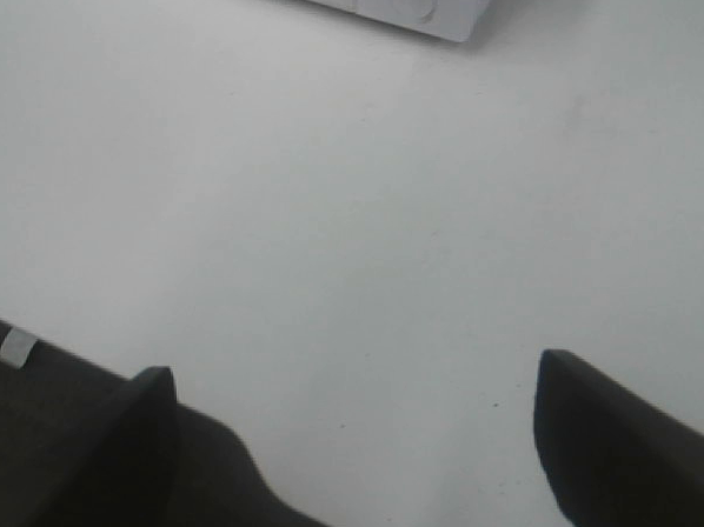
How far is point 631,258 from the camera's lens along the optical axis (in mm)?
381

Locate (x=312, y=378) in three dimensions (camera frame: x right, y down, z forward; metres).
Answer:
(-0.024, 0.068, 0.353)

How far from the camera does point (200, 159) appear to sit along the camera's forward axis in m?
0.415

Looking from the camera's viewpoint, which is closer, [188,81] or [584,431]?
[584,431]

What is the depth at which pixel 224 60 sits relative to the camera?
45.0cm

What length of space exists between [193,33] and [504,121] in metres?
0.251

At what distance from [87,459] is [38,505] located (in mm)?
15

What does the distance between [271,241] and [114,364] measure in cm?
12.1

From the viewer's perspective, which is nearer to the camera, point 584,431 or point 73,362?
point 584,431

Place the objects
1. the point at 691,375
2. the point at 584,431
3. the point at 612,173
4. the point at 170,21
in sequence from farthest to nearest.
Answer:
the point at 170,21, the point at 612,173, the point at 691,375, the point at 584,431

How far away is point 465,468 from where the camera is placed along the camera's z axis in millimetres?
332

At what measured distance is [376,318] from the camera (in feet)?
1.203

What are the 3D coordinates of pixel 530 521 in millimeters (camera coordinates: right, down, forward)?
(95, 137, 322)

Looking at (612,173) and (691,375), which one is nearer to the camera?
(691,375)

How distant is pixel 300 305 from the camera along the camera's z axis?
0.372 m

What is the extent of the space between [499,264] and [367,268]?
0.085 m

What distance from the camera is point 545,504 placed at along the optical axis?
0.109m

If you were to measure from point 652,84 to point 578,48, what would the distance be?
59mm

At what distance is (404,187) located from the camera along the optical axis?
40.3 cm

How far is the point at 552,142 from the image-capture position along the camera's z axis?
415 mm

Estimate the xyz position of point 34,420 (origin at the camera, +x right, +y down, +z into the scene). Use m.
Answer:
(-0.183, 0.091, 0.344)

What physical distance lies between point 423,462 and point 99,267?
23.7 cm

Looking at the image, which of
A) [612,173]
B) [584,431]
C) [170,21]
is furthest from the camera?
[170,21]
